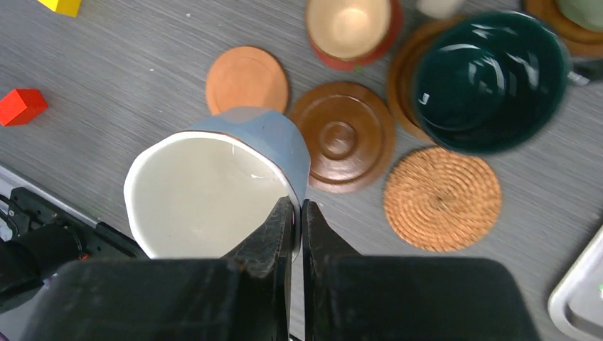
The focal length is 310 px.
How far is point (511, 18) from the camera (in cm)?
17.9
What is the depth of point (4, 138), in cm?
41.1
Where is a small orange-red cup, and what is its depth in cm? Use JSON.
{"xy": [352, 25], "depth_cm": 22.9}
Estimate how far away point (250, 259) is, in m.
0.077
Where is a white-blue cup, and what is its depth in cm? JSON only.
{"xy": [213, 188], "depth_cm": 17.5}
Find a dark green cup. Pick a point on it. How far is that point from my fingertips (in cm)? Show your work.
Where the fingertips would meet: pixel (296, 206), depth ~ 14.9 cm
Dark green cup: pixel (487, 77), depth ~ 24.4 cm
Forward = object depth - fingertip depth = 24.4 - 14.9 = 9.5 cm
Right of the fingertips ~ 15.0 cm
Down from the fingertips ~ -9.2 cm
Distance = sqrt(forward**2 + right**2 + down**2) = sqrt(9.5**2 + 15.0**2 + (-9.2)**2) = 20.0 cm
